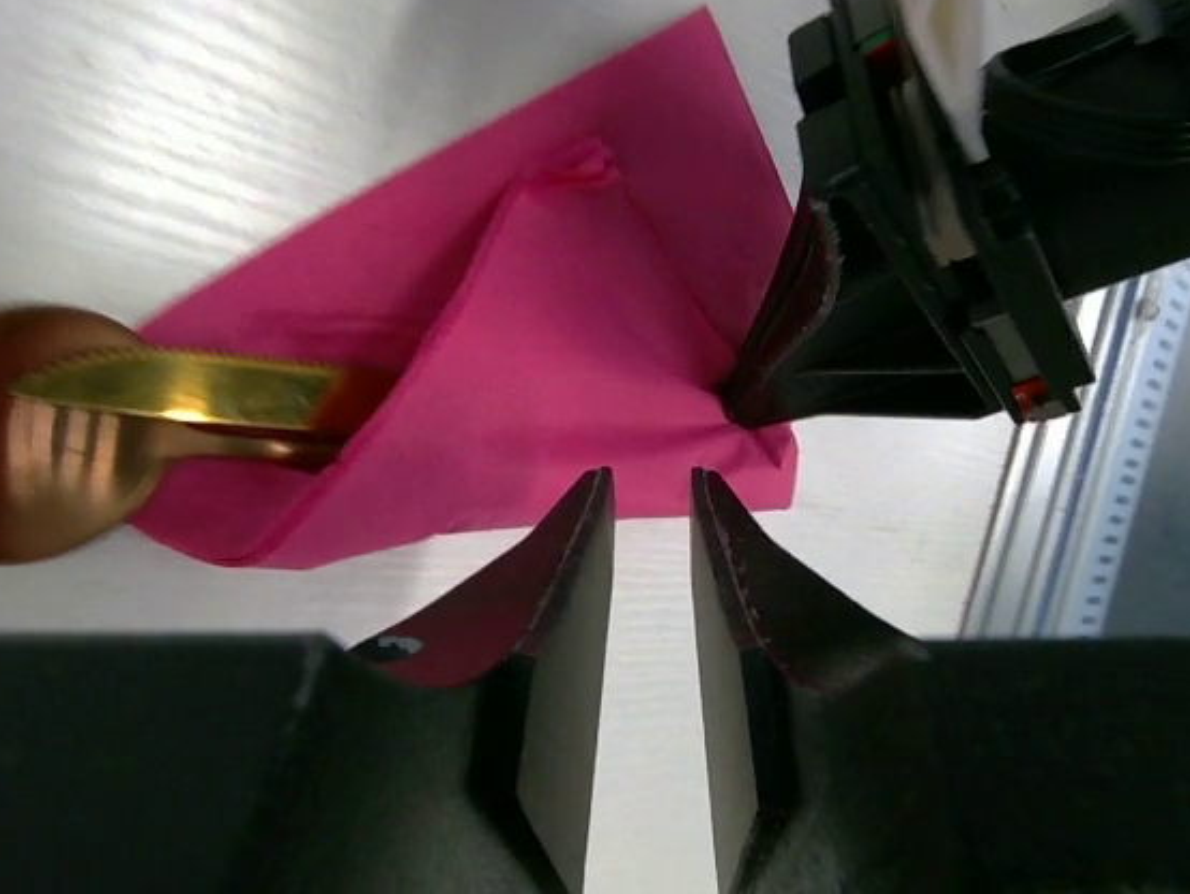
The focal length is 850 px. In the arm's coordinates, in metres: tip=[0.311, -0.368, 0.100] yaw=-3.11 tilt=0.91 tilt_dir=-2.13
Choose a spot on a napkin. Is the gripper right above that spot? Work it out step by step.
Napkin: at (559, 276)
Spot straight below the gripper: (453, 424)
Gap right in the image ≈ 0.033 m
Gap up in the image ≈ 0.035 m
Image right, in the arm's axes = (cos(yaw), sin(yaw)) = (cos(-3.11), sin(-3.11)) = (-1.000, -0.032)
Image up, in the arm's axes = (-sin(yaw), cos(yaw)) = (0.032, -1.000)
Move = gap right · image right + gap up · image up = 0.033 · (-1.000, -0.032) + 0.035 · (0.032, -1.000) = (-0.032, -0.036) m
Goal = tip + move = (0.311, -0.368) + (-0.032, -0.036) = (0.279, -0.404) m
Distance to move = √((-0.032)² + (-0.036)²) = 0.048 m
Lined up (within 0.02 m)? 0.048 ≥ 0.02, so no
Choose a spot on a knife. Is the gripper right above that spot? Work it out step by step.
Knife: at (226, 390)
Spot straight below the gripper: (453, 424)
Gap right in the image ≈ -0.049 m
Gap up in the image ≈ 0.014 m
Image right, in the arm's axes = (cos(yaw), sin(yaw)) = (cos(-3.11), sin(-3.11)) = (-1.000, -0.032)
Image up, in the arm's axes = (-sin(yaw), cos(yaw)) = (0.032, -1.000)
Move = gap right · image right + gap up · image up = -0.049 · (-1.000, -0.032) + 0.014 · (0.032, -1.000) = (0.049, -0.012) m
Goal = tip + move = (0.311, -0.368) + (0.049, -0.012) = (0.360, -0.380) m
Distance to move = √(0.049² + (-0.012)²) = 0.050 m
Lined up (within 0.02 m)? 0.050 ≥ 0.02, so no
